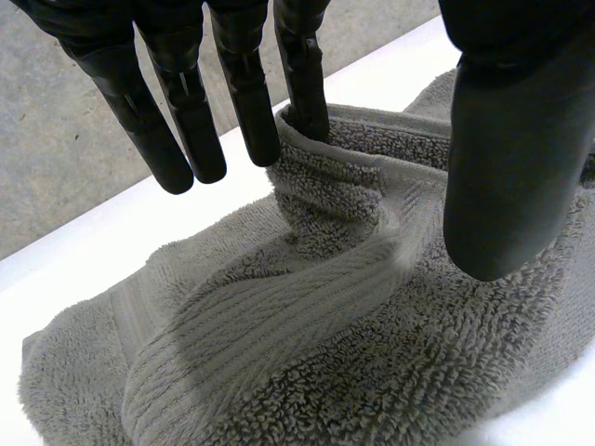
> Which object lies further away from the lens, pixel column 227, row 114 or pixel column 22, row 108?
Of pixel column 227, row 114 and pixel column 22, row 108, the more remote from the camera is pixel column 227, row 114.
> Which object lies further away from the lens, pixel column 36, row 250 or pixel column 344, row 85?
Of pixel column 36, row 250 and pixel column 344, row 85, the more remote from the camera is pixel column 344, row 85.
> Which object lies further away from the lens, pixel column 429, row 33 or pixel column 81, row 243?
Of pixel column 429, row 33 and pixel column 81, row 243, the more remote from the camera is pixel column 429, row 33.
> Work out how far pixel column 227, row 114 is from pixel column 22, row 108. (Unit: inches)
From pixel column 227, row 114 to pixel column 22, row 108 it is 11.1 inches.
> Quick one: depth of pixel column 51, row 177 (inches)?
The z-distance from the camera to pixel column 51, row 177 is 20.6 inches.
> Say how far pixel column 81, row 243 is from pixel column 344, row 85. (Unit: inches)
Straight-line distance, pixel column 81, row 243 to pixel column 344, row 85: 17.4 inches.
